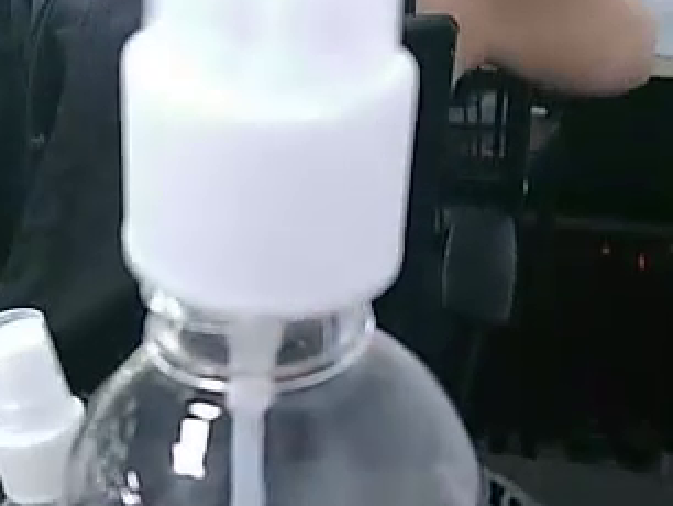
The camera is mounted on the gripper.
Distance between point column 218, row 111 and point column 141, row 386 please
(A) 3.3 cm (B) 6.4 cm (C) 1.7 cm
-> A
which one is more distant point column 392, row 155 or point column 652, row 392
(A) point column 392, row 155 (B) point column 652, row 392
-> B
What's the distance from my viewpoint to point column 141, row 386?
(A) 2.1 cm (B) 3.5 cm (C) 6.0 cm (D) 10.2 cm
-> D
